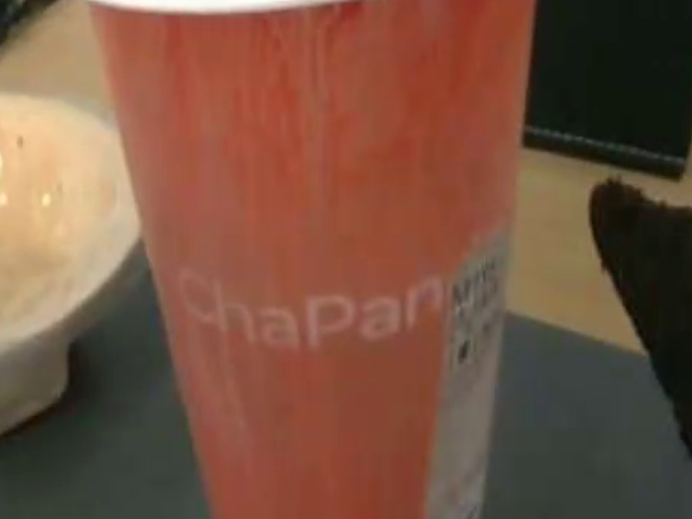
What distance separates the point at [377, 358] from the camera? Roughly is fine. Around 122 mm.
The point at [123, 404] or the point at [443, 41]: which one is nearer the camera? The point at [443, 41].
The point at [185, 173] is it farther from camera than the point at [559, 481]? Nope.
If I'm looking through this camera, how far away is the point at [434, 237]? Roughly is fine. Around 115 mm.
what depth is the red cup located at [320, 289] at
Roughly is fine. Around 115 mm.
